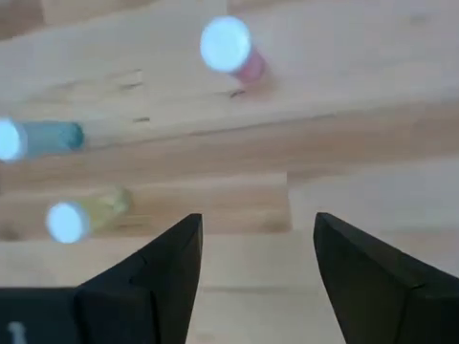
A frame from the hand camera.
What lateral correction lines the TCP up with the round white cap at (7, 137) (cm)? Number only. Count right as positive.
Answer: -15.2
